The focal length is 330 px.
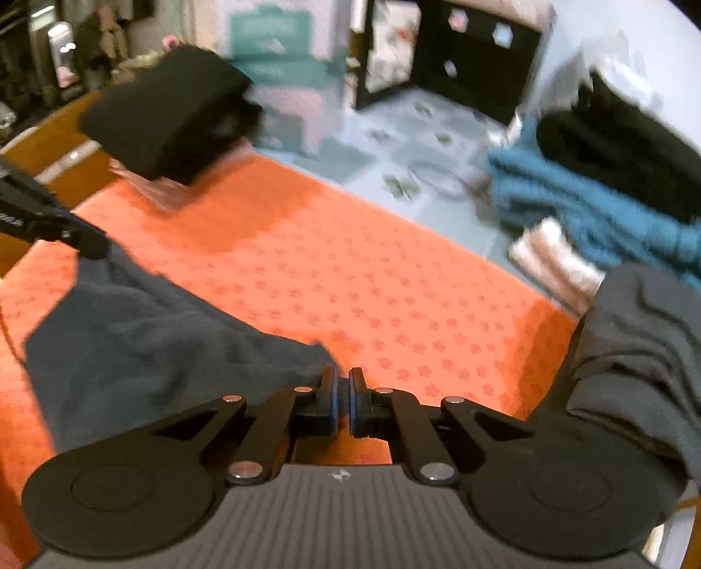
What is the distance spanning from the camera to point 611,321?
0.176m

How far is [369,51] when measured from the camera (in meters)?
0.470

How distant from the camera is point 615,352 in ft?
0.518

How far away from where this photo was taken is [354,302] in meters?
0.297

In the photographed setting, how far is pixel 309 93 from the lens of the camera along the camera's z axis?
1.173 feet

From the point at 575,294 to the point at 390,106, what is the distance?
1.686 feet

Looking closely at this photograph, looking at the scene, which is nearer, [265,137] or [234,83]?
[234,83]

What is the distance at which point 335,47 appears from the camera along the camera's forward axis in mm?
317

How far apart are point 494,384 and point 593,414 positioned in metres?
0.103

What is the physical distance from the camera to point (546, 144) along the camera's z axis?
28.3cm

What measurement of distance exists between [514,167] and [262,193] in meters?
0.304

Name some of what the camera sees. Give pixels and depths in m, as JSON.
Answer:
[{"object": "orange flower-patterned tablecloth", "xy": [350, 271], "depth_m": 0.318}]

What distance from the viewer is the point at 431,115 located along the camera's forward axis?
58.2 cm

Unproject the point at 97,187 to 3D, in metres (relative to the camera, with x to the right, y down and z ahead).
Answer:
(-0.506, -0.227, 0.497)

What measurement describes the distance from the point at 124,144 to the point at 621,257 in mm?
520

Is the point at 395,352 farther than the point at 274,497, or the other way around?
the point at 395,352

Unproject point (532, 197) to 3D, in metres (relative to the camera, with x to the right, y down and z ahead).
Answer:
(0.205, -0.110, 0.299)

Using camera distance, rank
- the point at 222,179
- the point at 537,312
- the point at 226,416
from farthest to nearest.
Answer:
1. the point at 222,179
2. the point at 537,312
3. the point at 226,416
